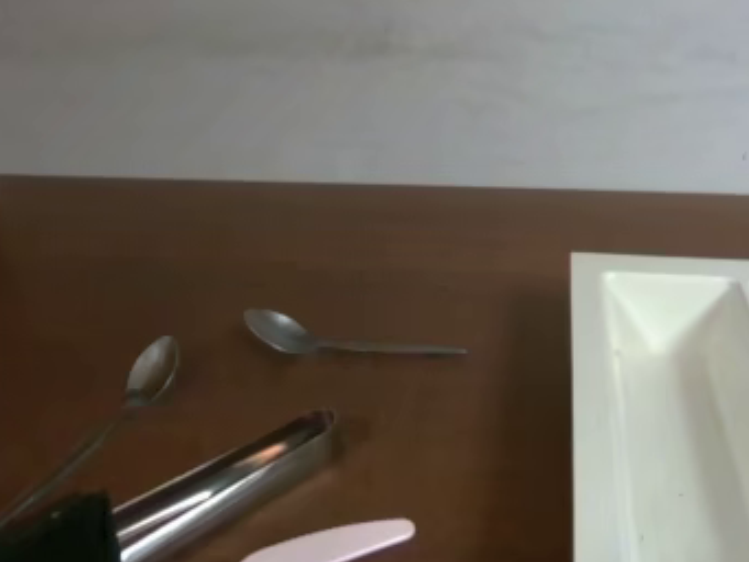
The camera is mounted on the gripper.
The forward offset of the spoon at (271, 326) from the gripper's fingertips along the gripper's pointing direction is twelve inches.
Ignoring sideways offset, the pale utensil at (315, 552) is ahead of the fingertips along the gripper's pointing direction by six inches.
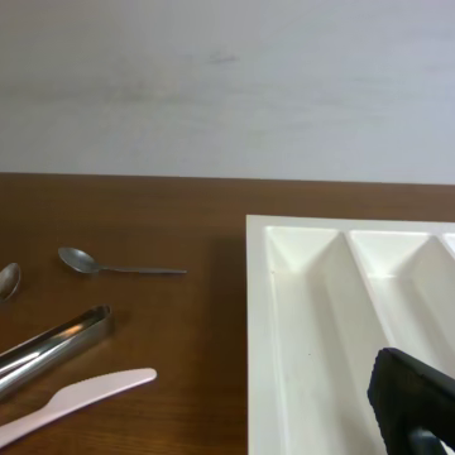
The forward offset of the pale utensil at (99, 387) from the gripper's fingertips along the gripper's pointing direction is six inches.
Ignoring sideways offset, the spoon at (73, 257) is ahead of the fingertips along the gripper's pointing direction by twelve inches.
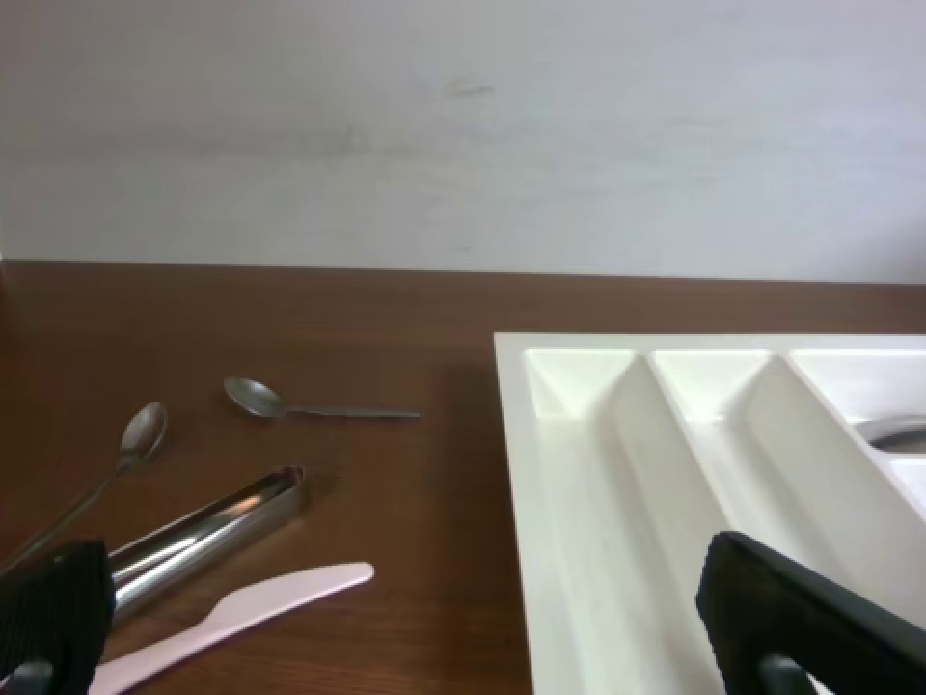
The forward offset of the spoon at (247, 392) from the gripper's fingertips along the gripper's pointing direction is twelve inches.
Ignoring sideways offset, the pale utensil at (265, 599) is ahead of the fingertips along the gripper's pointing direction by five inches.
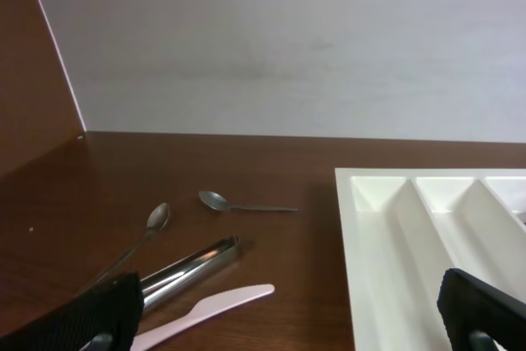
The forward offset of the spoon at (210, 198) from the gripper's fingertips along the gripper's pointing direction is twelve inches.
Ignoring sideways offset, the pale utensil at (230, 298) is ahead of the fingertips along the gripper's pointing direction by six inches.
